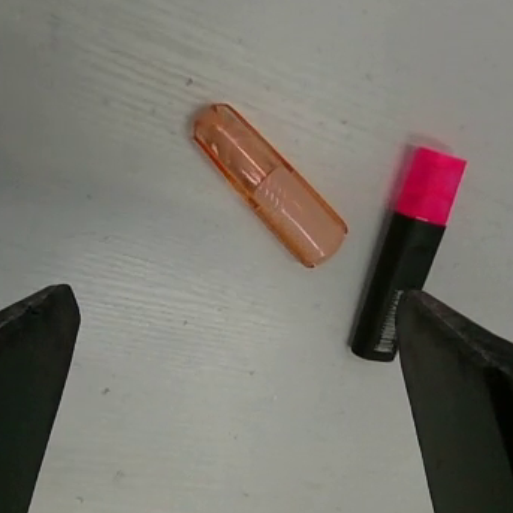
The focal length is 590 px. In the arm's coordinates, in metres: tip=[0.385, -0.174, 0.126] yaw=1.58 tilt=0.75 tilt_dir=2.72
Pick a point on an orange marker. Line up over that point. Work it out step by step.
Orange marker: at (269, 184)
Going straight down, the gripper lands at: (152, 226)
Offset right in the picture ≈ 0.046 m
Offset up in the picture ≈ 0.017 m
Picture right, in the arm's axes = (cos(yaw), sin(yaw)) = (cos(1.58), sin(1.58)) = (-0.009, 1.000)
Picture up, in the arm's axes = (-sin(yaw), cos(yaw)) = (-1.000, -0.009)
Move = offset right × picture right + offset up × picture up = 0.046 × (-0.009, 1.000) + 0.017 × (-1.000, -0.009) = (-0.017, 0.046) m
Goal = tip + move = (0.385, -0.174) + (-0.017, 0.046) = (0.368, -0.128) m
Length of the move = √((-0.017)² + 0.046²) = 0.049 m
Already lined up (within 0.02 m)? 0.049 ≥ 0.02, so no
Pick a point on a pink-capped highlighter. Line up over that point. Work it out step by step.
Pink-capped highlighter: at (407, 253)
Going straight down, the gripper lands at: (152, 226)
Offset right in the picture ≈ 0.114 m
Offset up in the picture ≈ -0.018 m
Picture right, in the arm's axes = (cos(yaw), sin(yaw)) = (cos(1.58), sin(1.58)) = (-0.009, 1.000)
Picture up, in the arm's axes = (-sin(yaw), cos(yaw)) = (-1.000, -0.009)
Move = offset right × picture right + offset up × picture up = 0.114 × (-0.009, 1.000) + (-0.018) × (-1.000, -0.009) = (0.017, 0.114) m
Goal = tip + move = (0.385, -0.174) + (0.017, 0.114) = (0.402, -0.060) m
Length of the move = √(0.017² + 0.114²) = 0.115 m
Already lined up (within 0.02 m)? 0.115 ≥ 0.02, so no
